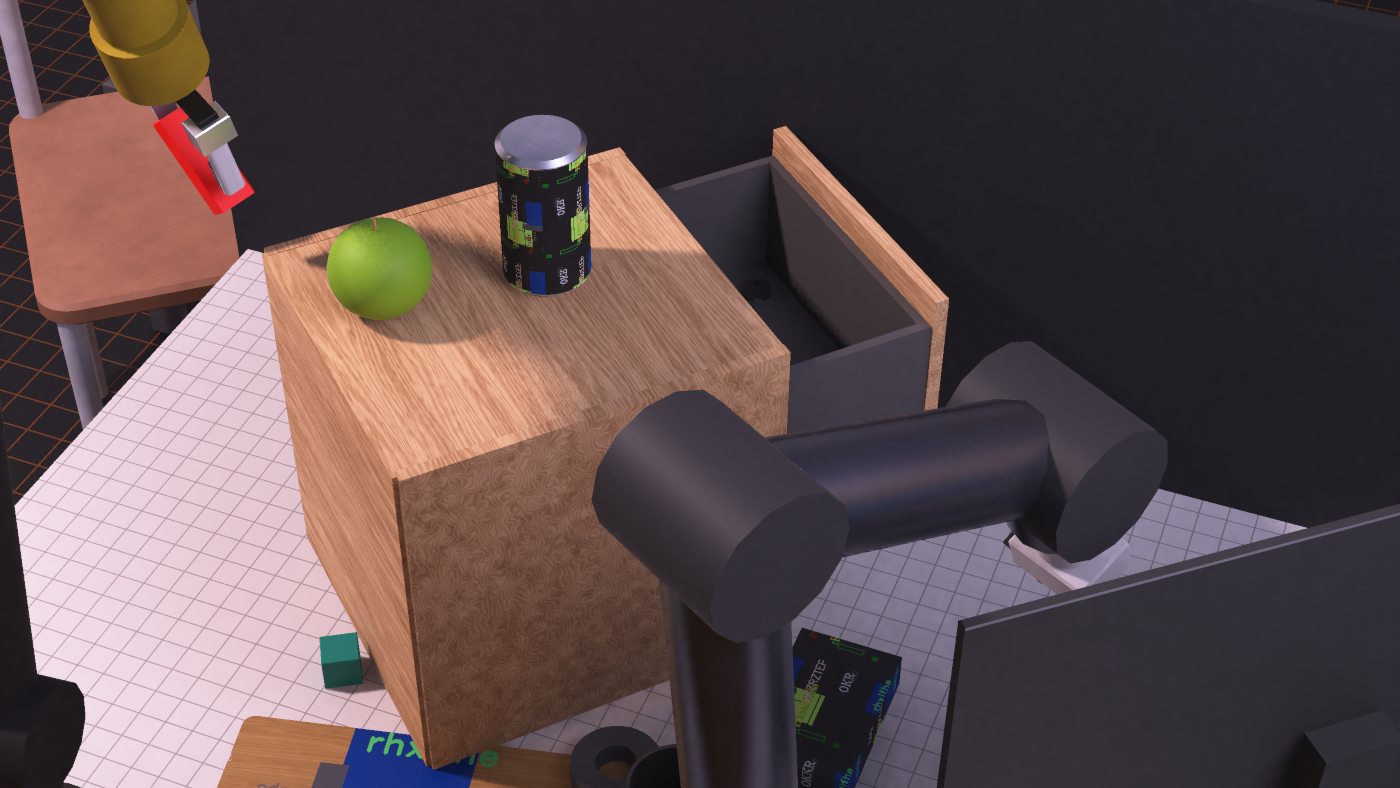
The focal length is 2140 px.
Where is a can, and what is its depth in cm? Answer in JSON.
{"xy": [544, 204], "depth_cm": 152.2}
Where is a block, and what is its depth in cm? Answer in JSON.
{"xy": [340, 660], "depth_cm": 168.0}
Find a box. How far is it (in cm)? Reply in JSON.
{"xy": [838, 706], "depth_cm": 164.4}
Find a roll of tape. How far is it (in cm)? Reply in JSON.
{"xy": [605, 752], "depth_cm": 163.2}
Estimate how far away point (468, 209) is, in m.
1.663
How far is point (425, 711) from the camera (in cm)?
159.4
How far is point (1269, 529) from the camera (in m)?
1.839
